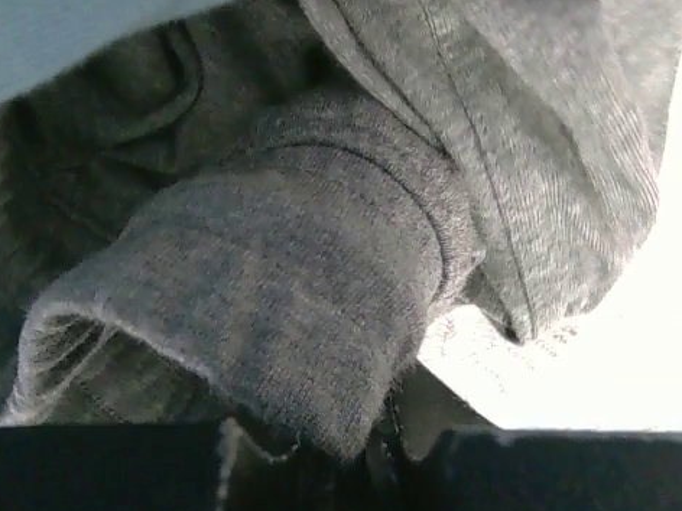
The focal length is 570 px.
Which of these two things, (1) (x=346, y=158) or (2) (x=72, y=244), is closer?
(1) (x=346, y=158)

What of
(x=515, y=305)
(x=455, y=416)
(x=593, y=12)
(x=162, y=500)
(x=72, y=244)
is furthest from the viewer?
(x=72, y=244)

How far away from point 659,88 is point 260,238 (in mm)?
99

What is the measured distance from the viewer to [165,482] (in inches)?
1.24

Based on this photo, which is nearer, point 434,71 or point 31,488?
point 31,488

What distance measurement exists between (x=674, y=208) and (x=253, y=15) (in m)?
0.125

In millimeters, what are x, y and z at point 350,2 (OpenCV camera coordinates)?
(2, -49, 109)

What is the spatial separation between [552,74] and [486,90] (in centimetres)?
1.3

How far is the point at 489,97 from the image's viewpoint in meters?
0.113

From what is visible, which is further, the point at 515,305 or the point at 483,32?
the point at 515,305

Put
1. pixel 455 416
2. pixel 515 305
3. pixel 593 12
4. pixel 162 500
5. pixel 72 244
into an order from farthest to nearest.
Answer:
1. pixel 72 244
2. pixel 515 305
3. pixel 593 12
4. pixel 455 416
5. pixel 162 500

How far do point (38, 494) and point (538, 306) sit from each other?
0.122 metres

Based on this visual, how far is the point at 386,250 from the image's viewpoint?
101mm

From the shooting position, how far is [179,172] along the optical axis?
14.7cm

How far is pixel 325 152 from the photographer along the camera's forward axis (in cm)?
11.2

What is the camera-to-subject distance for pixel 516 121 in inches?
4.54

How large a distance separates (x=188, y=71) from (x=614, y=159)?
0.099 meters

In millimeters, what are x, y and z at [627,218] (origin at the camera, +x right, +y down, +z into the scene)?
(66, -8, 127)

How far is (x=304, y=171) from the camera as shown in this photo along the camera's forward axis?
0.353ft

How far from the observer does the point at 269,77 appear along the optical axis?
13.3cm

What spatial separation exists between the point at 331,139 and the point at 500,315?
6.1cm

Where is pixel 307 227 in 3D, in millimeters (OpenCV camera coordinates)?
(-6, -5, 97)

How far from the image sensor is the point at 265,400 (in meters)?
0.077
